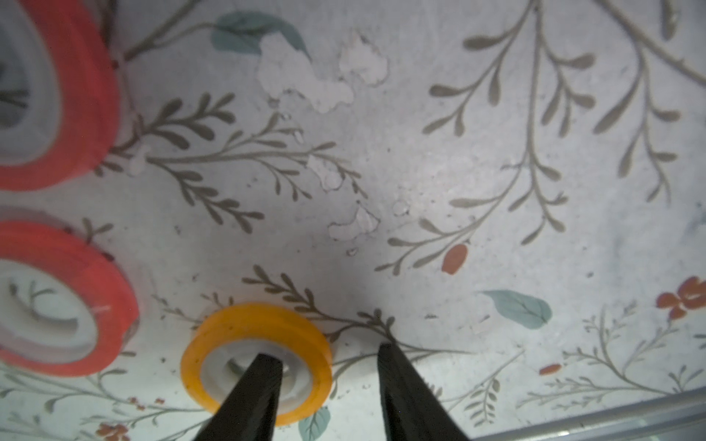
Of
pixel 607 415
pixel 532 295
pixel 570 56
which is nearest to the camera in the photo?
pixel 570 56

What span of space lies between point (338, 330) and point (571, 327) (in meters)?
0.090

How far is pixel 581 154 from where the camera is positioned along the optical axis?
6.9 cm

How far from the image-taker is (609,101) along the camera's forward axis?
0.063 meters

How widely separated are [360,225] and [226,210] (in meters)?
0.039

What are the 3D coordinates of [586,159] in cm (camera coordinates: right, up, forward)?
(7.1, 1.6, 6.9)

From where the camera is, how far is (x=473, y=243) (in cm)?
7.6

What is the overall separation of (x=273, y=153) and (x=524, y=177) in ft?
0.232

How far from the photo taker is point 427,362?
0.095 meters

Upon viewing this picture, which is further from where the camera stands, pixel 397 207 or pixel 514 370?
pixel 514 370

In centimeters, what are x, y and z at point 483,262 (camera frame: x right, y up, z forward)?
(4.7, -1.3, 7.8)

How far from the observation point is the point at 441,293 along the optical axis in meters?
0.083

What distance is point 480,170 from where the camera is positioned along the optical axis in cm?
6.7

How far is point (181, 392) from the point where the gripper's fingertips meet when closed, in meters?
0.066

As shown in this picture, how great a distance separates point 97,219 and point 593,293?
0.545 ft

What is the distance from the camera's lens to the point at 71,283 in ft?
0.258

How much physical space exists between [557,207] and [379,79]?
65 mm

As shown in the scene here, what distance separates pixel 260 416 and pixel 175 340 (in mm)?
41

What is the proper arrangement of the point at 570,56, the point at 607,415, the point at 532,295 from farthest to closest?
the point at 607,415
the point at 532,295
the point at 570,56

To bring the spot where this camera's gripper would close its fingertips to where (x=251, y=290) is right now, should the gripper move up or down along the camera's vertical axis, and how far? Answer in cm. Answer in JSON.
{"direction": "up", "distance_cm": 2.8}

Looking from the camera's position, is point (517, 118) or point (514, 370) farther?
point (514, 370)

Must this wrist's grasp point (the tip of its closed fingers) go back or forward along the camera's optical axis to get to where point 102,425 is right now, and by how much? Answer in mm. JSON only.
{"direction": "forward", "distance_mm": 20}

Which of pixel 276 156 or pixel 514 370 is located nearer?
pixel 276 156

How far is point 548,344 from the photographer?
3.84 inches

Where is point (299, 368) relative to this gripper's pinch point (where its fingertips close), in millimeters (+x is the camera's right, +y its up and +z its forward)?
(-13, 2, -10)

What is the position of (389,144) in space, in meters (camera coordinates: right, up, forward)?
(0.014, 0.018, 0.064)

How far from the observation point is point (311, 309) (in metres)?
0.084
